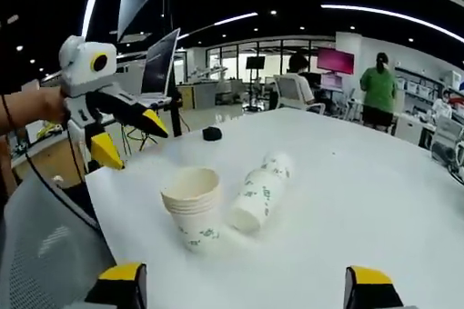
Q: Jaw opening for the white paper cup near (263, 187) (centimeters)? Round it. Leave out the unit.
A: 6
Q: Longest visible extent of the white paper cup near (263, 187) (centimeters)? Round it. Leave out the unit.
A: 10
